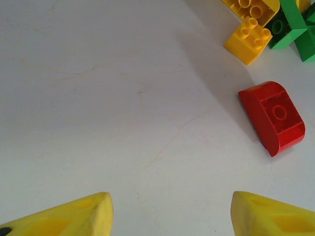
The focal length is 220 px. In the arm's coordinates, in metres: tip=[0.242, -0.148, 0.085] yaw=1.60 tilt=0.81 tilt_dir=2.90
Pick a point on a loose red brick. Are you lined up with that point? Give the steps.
Loose red brick: pixel (273, 116)
Where the gripper would land, going straight down: (145, 200)
Gap right in the image ≈ 0.101 m
Gap up in the image ≈ 0.063 m
Image right, in the arm's axes = (cos(yaw), sin(yaw)) = (cos(1.60), sin(1.60)) = (-0.029, 1.000)
Image up, in the arm's axes = (-sin(yaw), cos(yaw)) = (-1.000, -0.029)
Move = gap right × image right + gap up × image up = 0.101 × (-0.029, 1.000) + 0.063 × (-1.000, -0.029) = (-0.066, 0.099) m
New position = tip + move = (0.242, -0.148) + (-0.066, 0.099) = (0.176, -0.049) m
Distance to move = √((-0.066)² + 0.099²) = 0.119 m
Lined up (within 0.02 m)? 0.119 ≥ 0.02, so no
